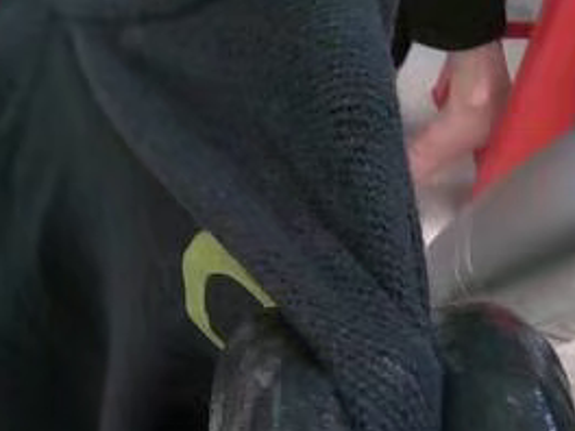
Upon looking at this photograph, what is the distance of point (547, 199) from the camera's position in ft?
1.463

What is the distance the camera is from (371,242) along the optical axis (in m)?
0.076

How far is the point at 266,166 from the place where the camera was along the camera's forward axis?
8.7 cm

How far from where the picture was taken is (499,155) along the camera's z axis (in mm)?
1084

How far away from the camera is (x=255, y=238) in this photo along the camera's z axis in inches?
3.28

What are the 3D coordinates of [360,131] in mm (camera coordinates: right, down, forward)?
(7, -8, 81)

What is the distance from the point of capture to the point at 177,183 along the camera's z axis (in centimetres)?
10.2

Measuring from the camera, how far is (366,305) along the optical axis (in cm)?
7.3

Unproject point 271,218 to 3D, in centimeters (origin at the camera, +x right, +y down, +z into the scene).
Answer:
(-0.2, 0.0, 8.3)

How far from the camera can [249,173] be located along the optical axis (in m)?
0.089

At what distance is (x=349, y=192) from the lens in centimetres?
7.9

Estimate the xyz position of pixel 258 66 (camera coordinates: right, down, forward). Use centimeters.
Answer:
(-0.3, -1.5, 9.1)
